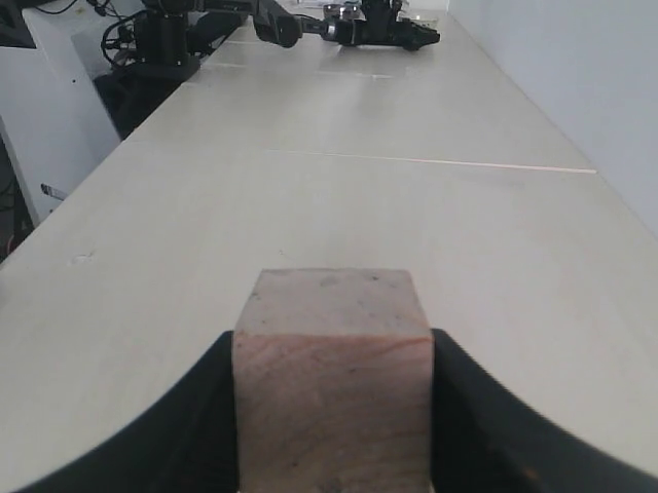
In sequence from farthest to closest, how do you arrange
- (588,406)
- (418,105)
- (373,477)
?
(418,105), (588,406), (373,477)

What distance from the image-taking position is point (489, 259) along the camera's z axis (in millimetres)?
546

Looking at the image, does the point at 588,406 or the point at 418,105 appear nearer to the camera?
the point at 588,406

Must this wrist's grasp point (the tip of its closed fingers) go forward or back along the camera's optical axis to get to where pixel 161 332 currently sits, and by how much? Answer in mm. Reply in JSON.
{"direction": "forward", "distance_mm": 317}

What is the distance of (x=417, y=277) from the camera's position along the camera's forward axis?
514 mm

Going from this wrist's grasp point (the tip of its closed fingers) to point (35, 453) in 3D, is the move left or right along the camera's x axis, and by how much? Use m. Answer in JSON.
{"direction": "left", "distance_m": 0.195}

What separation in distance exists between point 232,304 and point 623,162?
538 mm

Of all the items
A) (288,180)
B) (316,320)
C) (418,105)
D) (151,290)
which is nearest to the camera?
(316,320)

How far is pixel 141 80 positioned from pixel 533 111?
82.1 centimetres

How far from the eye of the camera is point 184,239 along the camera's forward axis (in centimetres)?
55.6

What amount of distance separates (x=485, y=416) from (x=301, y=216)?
53.5 centimetres

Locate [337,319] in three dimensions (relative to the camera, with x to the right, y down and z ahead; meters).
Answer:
(0.002, 0.019, 0.103)

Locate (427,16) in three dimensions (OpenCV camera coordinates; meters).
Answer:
(0.331, -0.696, 1.691)

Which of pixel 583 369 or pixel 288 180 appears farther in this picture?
pixel 288 180

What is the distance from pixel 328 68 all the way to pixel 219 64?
24.6 cm

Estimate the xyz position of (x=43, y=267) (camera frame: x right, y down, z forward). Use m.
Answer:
(-0.281, 0.040, 0.507)

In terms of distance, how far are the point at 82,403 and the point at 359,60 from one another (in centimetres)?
102.6

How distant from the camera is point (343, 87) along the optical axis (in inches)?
40.73

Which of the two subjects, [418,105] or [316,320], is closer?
[316,320]

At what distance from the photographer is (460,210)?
0.63 meters

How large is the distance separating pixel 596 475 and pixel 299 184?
0.62 m

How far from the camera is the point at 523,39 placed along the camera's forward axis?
3.425ft

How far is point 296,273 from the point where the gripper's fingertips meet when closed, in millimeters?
25

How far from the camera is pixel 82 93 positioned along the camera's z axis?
123.1 cm

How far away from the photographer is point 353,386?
0.09 m

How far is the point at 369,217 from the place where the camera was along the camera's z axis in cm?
61.0

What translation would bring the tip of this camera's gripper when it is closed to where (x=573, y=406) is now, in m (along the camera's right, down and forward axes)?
(0.185, 0.103, 0.269)
